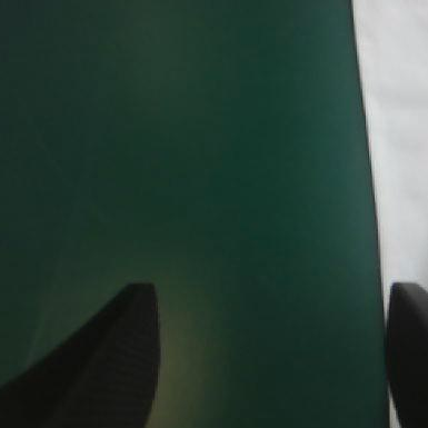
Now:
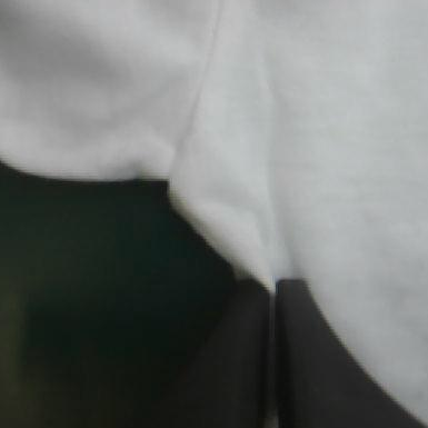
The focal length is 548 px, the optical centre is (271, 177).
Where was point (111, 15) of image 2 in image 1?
out of view
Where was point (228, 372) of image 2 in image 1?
on the gripper
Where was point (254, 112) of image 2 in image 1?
out of view
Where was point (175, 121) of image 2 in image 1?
out of view
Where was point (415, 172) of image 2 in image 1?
out of view
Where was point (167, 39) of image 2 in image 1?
out of view
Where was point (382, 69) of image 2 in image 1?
out of view
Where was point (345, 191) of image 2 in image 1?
out of view
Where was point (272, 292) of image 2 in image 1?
on the gripper
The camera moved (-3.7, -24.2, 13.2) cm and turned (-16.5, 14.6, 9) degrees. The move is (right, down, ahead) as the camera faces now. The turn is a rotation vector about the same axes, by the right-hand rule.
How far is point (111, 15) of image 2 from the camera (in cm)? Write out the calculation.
Match in image 1: out of view, so can't triangulate
Depth by eye ≈ 11.2 cm
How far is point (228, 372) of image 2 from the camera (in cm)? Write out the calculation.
Match in image 1: it moves with the camera, so can't triangulate
Depth by eye ≈ 8.1 cm
